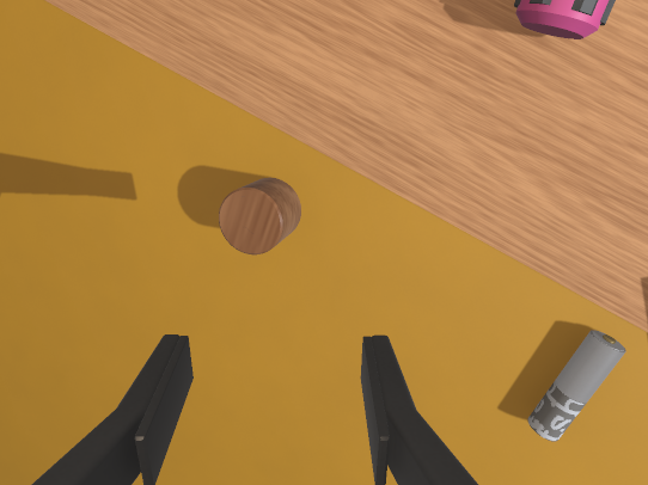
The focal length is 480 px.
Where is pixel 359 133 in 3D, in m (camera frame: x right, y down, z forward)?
(0.015, -0.046, 0.204)

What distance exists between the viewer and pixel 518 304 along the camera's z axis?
8.17 inches

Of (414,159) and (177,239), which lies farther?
(177,239)

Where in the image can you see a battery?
[575, 385]

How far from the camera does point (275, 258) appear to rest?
231 mm

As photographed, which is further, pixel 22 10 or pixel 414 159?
pixel 22 10

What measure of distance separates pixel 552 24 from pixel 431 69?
0.153ft

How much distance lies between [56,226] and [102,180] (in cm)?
4.2

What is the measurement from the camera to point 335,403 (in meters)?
0.246

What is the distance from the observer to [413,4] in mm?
185

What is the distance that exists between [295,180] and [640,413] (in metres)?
0.180

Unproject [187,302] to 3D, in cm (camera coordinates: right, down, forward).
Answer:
(-7.2, 3.2, 25.1)

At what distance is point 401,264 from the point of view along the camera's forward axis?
0.216m

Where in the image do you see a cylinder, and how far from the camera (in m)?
(260,215), 0.197 m

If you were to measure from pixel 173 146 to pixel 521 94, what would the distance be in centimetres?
15.1

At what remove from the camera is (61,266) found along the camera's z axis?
0.874 ft

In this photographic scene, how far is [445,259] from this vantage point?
0.690 ft

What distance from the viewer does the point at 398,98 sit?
19.6 cm
